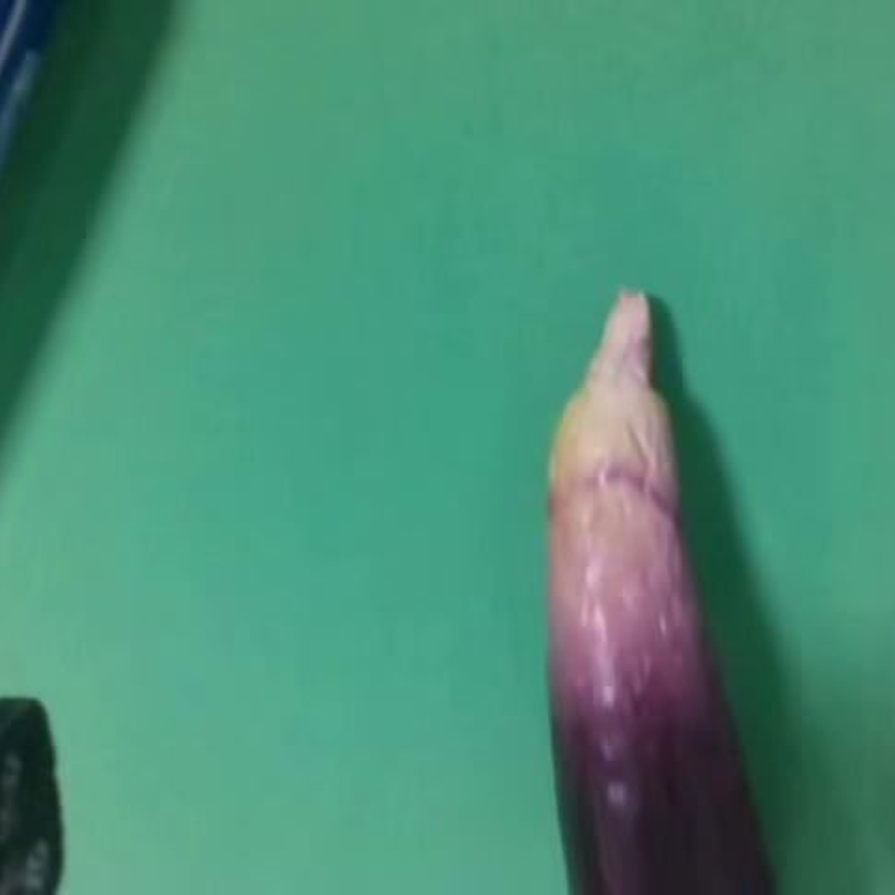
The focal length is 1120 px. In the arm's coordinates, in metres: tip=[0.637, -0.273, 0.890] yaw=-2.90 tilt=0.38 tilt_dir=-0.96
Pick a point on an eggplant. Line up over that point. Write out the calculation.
Eggplant: at (653, 791)
Where the gripper would land: (539, 584)
Error right in the picture ≈ 0.021 m
Error up in the picture ≈ -0.035 m
Picture right, in the arm's axes = (cos(yaw), sin(yaw)) = (cos(-2.90), sin(-2.90)) = (-0.971, -0.239)
Picture up, in the arm's axes = (-sin(yaw), cos(yaw)) = (0.239, -0.971)
Move = error right × picture right + error up × picture up = 0.021 × (-0.971, -0.239) + (-0.035) × (0.239, -0.971) = (-0.029, 0.029) m
Goal = tip + move = (0.637, -0.273) + (-0.029, 0.029) = (0.608, -0.244) m
Distance to move = √((-0.029)² + 0.029²) = 0.041 m
Lined up to begin with (within 0.02 m)? 0.041 ≥ 0.02, so no
